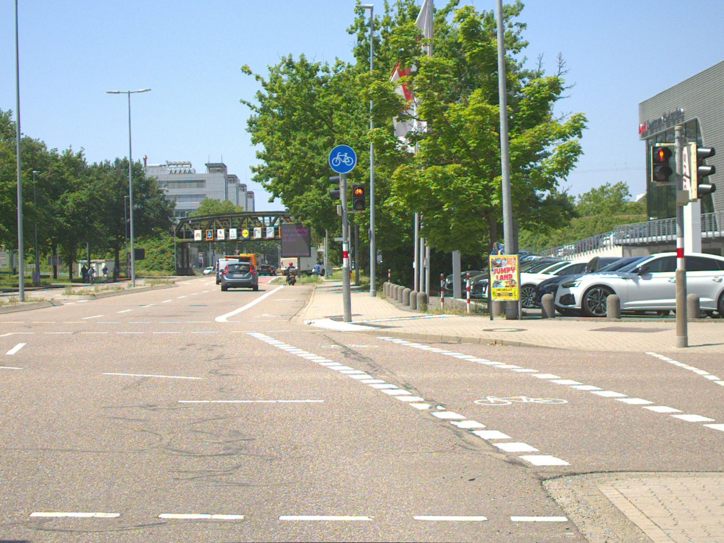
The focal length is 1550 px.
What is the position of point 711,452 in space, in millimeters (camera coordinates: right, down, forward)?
(2544, 1309, 11356)

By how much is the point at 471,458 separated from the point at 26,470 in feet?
10.1

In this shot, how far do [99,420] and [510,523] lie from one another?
578 centimetres

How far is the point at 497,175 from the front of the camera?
113ft

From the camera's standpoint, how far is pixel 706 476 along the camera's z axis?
10209mm

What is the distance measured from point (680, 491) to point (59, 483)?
12.7ft

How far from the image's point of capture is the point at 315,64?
215 feet

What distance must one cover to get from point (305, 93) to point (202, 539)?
57774mm

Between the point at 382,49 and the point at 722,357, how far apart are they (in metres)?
46.3

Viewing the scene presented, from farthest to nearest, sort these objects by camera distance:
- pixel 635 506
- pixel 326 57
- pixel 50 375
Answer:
pixel 326 57, pixel 50 375, pixel 635 506

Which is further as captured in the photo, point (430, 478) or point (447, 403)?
point (447, 403)

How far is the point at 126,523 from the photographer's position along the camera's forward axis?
847cm

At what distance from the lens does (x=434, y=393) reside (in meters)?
15.7

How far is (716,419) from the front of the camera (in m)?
13.4

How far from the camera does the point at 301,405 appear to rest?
48.3 ft

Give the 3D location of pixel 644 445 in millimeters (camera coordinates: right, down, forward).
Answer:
(2137, 1306, 11791)

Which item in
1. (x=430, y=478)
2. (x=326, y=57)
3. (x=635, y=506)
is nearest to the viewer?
(x=635, y=506)

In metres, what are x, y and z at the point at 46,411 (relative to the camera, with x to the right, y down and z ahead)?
(-2.88, 1.27, 14.14)

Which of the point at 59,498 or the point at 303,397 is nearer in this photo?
the point at 59,498

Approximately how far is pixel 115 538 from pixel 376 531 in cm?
138

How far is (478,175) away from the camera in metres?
32.7

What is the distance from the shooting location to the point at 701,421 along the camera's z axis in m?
13.3
